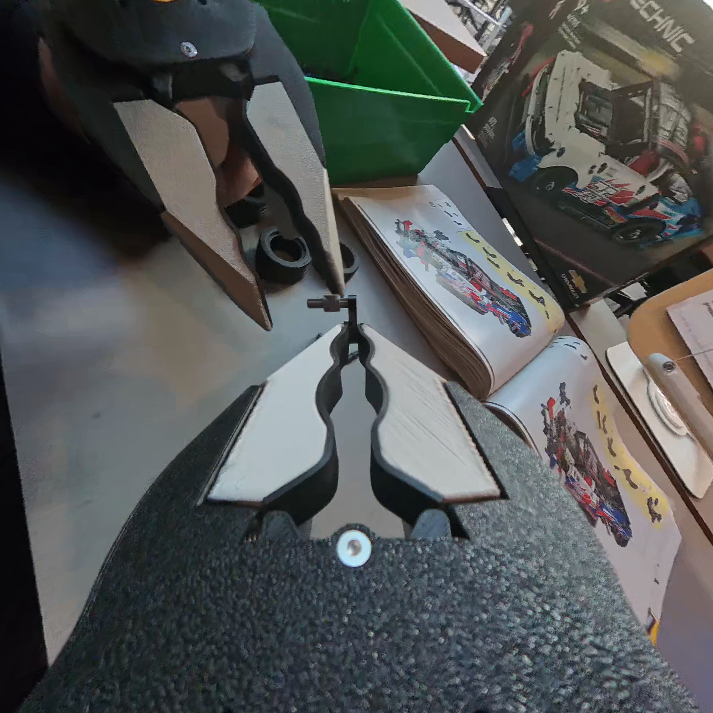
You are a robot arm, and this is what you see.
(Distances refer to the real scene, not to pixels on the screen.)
Measured point to point, pixel (392, 366) and pixel (0, 499) are 192 mm apart.
The depth at pixel (0, 499) is 139 mm.
In the comparison between pixel (377, 120) and pixel (671, 110), the closer to the camera is pixel (377, 120).
Along the camera's viewing axis, pixel (387, 48) is 388 mm out.
From where the picture was taken, pixel (162, 612) is about 44 mm away.
